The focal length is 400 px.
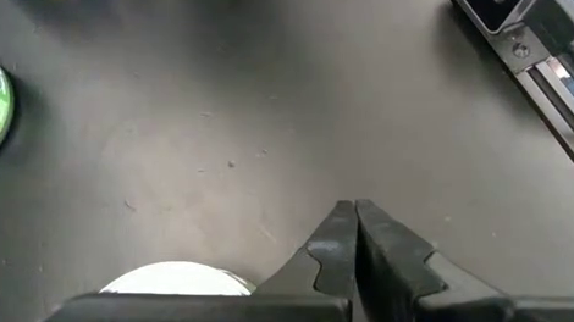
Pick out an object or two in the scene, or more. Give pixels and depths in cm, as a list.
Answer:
- white-lidded tin (175, 279): 15.7 cm

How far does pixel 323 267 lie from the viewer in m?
0.066

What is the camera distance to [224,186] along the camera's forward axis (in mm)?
201

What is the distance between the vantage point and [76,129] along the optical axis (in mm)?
220

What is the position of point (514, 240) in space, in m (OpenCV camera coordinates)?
(0.107, 0.038, 0.177)

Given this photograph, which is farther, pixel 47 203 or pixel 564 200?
pixel 47 203

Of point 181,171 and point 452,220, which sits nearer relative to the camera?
point 452,220

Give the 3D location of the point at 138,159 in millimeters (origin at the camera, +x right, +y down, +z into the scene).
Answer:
(-76, -1, 210)

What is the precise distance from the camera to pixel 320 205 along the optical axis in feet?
0.631

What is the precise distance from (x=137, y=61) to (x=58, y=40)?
0.171 feet

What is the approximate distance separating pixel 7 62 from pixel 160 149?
4.38 inches

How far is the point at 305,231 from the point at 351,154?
44 millimetres

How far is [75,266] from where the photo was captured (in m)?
0.197

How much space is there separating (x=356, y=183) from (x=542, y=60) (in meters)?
0.121

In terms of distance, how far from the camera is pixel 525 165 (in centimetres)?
18.7

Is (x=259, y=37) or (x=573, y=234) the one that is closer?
(x=573, y=234)

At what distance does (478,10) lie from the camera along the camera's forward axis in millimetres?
198

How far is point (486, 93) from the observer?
0.657 ft
